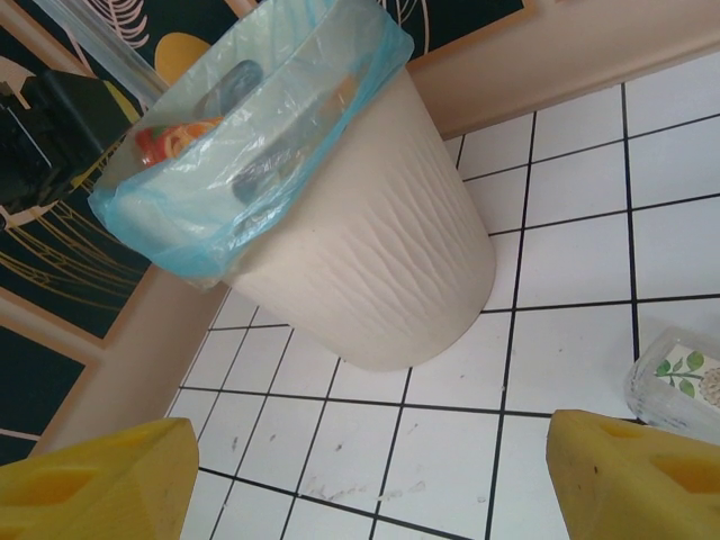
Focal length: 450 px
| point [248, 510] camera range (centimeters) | 47 |
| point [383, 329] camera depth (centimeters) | 39 |
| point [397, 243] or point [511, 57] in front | point [397, 243] |
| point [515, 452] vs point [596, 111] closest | point [515, 452] |
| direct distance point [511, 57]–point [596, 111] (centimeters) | 13 |
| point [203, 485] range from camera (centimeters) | 52 |
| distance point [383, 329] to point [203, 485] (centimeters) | 32 |
